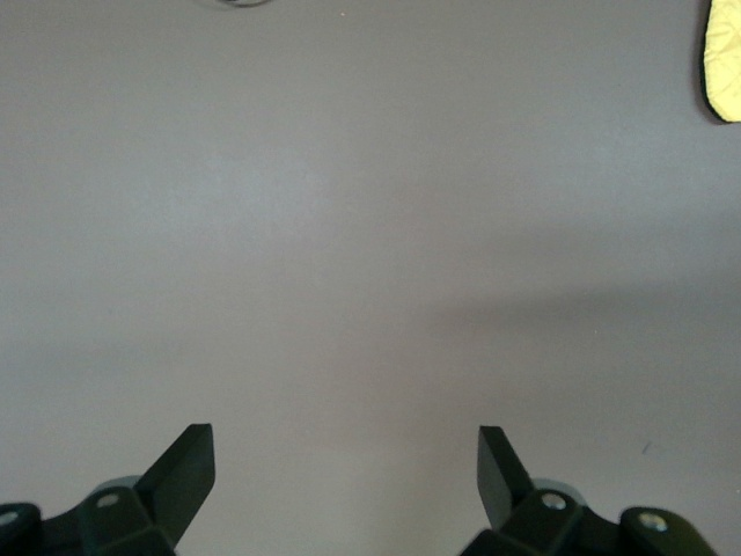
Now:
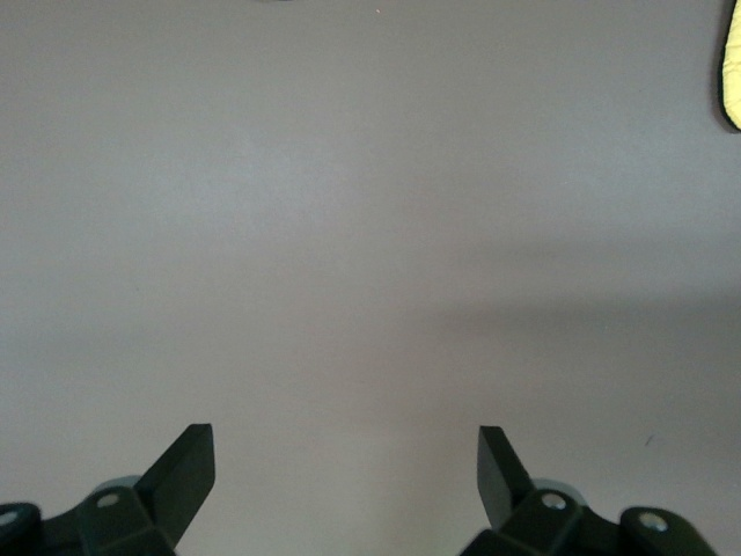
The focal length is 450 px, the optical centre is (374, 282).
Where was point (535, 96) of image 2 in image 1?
[510, 95]
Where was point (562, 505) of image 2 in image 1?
on the gripper
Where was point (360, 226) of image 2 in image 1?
[335, 237]
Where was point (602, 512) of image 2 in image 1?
on the gripper
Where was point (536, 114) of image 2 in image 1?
[512, 113]
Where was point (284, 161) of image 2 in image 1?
[253, 173]
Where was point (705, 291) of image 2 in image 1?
[697, 289]
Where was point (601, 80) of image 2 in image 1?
[578, 75]
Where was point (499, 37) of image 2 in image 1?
[470, 35]
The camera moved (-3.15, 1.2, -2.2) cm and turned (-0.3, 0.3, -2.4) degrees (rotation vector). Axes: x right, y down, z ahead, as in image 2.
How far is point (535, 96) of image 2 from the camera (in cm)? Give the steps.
In image 1: (510, 95)
Lens distortion: small
Corrected for the turn = (510, 95) rotated by (0.3, -0.3, 2.4) degrees = (515, 98)
Shift in x = 515 - 535 = -20 px
Pixels from centre = 515 - 374 = 141 px
Depth = (focal length * move right - pixels from centre * move ahead) / shift = (450 * (-3.15) - 141 * (-2.2)) / (-20) = (-1417.5 - (-310.2)) / (-20) = -1107.3 / (-20) = 55.4 cm
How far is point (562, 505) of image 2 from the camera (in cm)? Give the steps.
In image 1: it moves with the camera, so can't triangulate
Depth by eye: about 10.3 cm
